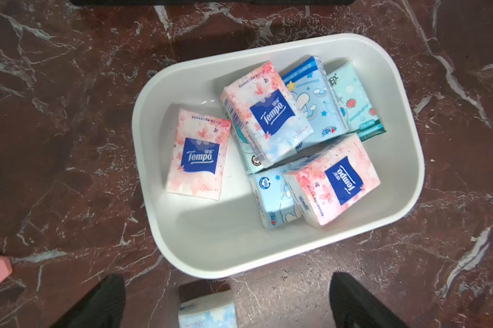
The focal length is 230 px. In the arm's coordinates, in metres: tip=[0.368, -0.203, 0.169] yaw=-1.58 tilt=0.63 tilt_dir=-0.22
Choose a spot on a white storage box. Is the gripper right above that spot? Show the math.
White storage box: at (212, 237)
Spot straight below the gripper: (205, 226)
Offset right in the picture ≈ 0.006 m
Offset up in the picture ≈ -0.009 m
Picture right, in the arm's axes = (cos(yaw), sin(yaw)) = (cos(-1.58), sin(-1.58)) = (-0.009, -1.000)
Picture up, in the arm's axes = (-sin(yaw), cos(yaw)) = (1.000, -0.009)
Move = offset right × picture right + offset up × picture up = 0.006 × (-0.009, -1.000) + (-0.009) × (1.000, -0.009) = (-0.009, -0.006) m
Target = tip + move = (0.368, -0.203) + (-0.009, -0.006) = (0.359, -0.209) m
Distance to move = √((-0.009)² + (-0.006)²) = 0.011 m
Lined up (within 0.02 m)? 0.011 < 0.02, so yes
